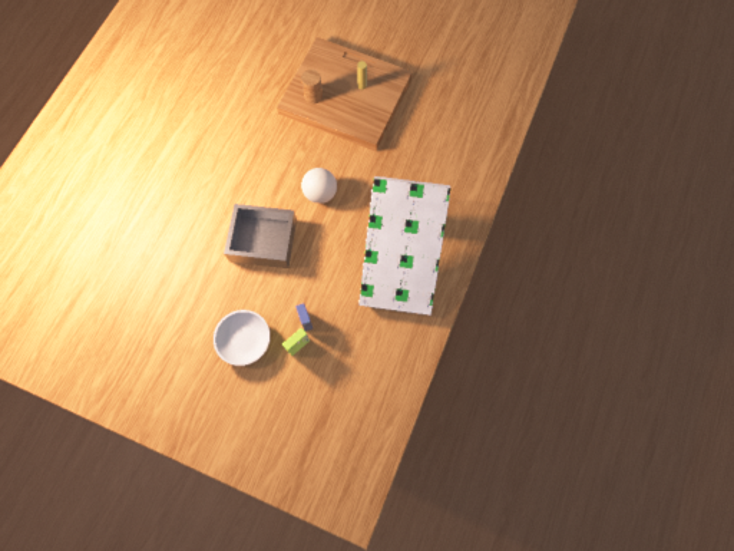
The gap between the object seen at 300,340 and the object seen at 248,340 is 1.1 in.
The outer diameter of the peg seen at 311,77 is 1.5 in.
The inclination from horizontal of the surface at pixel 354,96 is 1 deg.
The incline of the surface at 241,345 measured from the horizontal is 1 deg.
